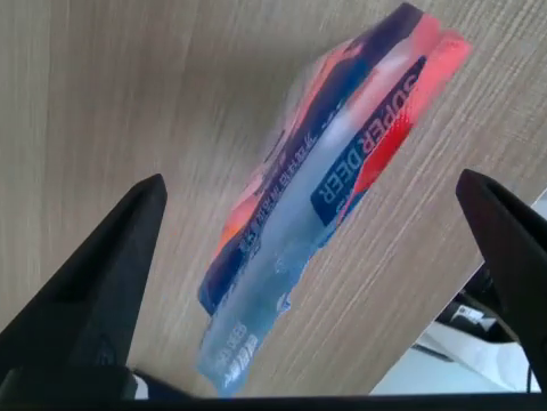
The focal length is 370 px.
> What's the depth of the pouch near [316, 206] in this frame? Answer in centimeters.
10.3 centimeters.
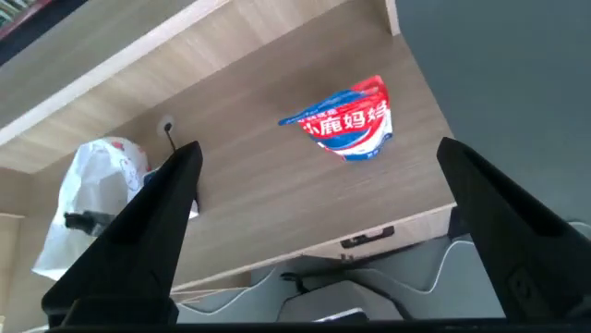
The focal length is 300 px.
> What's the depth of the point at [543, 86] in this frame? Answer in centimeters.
103.3 centimeters.
